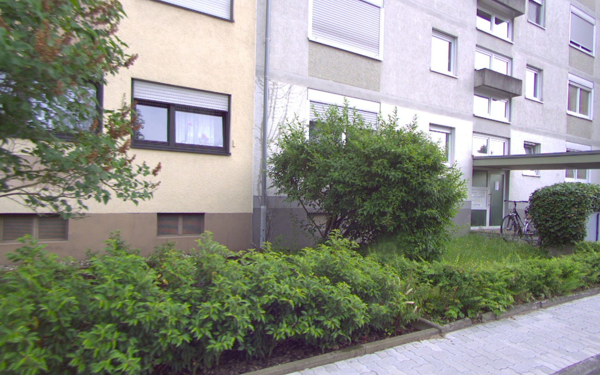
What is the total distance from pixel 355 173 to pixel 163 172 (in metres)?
3.80

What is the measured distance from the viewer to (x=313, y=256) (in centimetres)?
585

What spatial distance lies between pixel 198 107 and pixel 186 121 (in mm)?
453

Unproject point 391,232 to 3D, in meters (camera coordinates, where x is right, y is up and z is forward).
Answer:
(1.40, -0.67, 5.52)

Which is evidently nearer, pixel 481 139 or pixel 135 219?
pixel 135 219

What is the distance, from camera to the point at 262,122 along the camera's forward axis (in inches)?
312

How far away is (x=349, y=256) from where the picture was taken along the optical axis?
262 inches

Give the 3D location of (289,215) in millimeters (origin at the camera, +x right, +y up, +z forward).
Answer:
(-246, -631, 8431)

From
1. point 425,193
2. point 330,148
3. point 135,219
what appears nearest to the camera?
point 425,193

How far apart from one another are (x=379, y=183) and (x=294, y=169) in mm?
1761

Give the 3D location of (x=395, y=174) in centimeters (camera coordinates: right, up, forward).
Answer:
(135, 17, 513)

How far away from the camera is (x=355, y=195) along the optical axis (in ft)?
18.1

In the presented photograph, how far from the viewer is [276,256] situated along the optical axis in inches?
283

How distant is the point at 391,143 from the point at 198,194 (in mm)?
3960

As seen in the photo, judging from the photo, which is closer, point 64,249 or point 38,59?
point 38,59

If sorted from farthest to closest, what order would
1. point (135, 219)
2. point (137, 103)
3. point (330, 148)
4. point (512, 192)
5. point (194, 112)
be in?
point (512, 192) → point (137, 103) → point (194, 112) → point (135, 219) → point (330, 148)

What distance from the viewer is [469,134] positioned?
474 inches

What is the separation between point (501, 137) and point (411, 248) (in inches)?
396

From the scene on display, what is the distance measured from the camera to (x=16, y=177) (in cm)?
258

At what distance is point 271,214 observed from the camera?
26.7ft

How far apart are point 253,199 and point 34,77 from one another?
19.7 feet

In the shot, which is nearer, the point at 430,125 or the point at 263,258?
the point at 263,258

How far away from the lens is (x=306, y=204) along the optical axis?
847 centimetres
